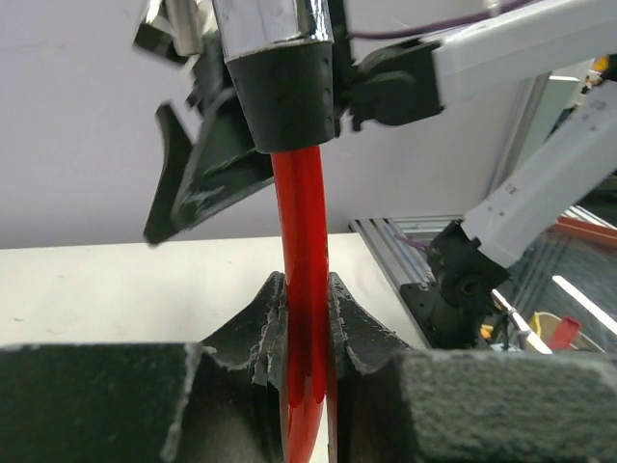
From the lens, the spot at pixel (440, 209) is about 30.7 inches away.
The spot at pixel (127, 112) and the spot at pixel (526, 329) are 25.5 inches apart.
The spot at pixel (340, 137) lies at a distance from the spot at pixel (440, 209) of about 10.9 inches.
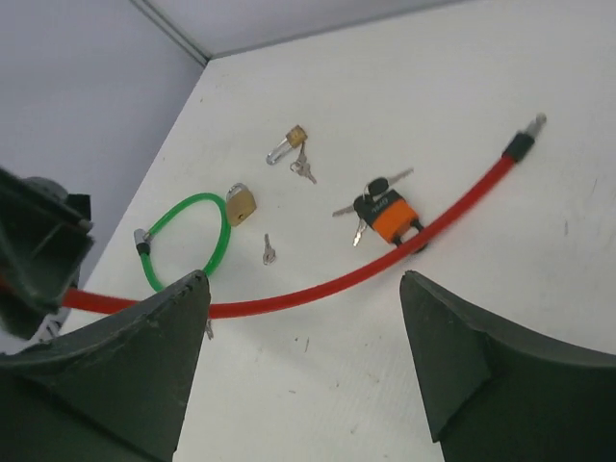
From the lens, the spot at pixel (404, 51) is about 19.8 inches away.
The spot at pixel (144, 182) and the spot at pixel (484, 198) are 28.4 inches apart.
The spot at pixel (404, 51) lies at a distance from the spot at pixel (474, 25) of about 3.5 inches.
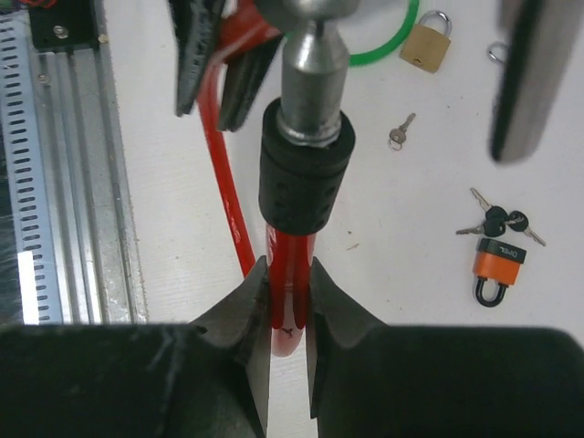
From the lens, the spot at pixel (444, 157) is about 16.1 inches away.
The spot at pixel (292, 184) and the spot at pixel (424, 184) are 14.6 inches apart.
The spot at pixel (449, 149) lies at a distance from the spot at pixel (285, 279) of about 14.6 inches.
